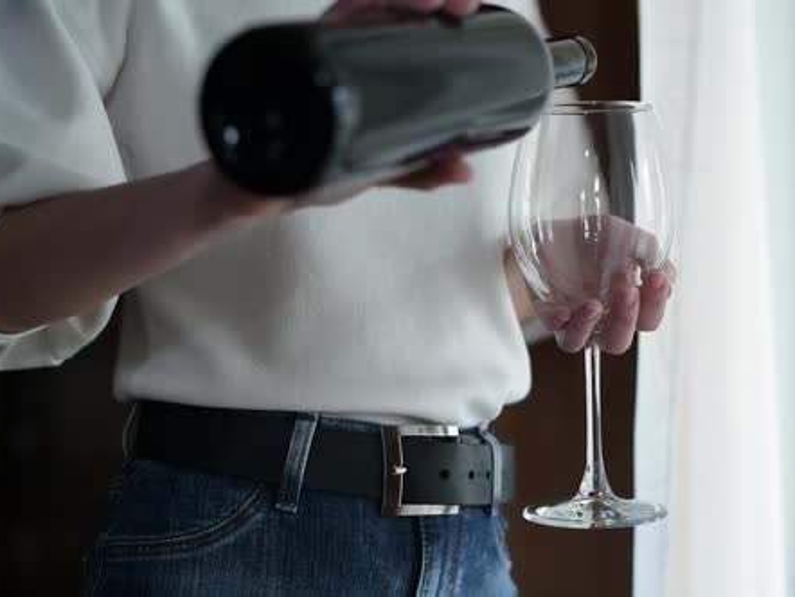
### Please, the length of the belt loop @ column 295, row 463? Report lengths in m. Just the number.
0.059

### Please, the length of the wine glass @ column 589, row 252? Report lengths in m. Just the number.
0.235

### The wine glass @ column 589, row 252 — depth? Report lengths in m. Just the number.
1.115

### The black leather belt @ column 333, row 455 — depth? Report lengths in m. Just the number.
1.197

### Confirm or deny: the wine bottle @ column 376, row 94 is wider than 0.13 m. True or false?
False

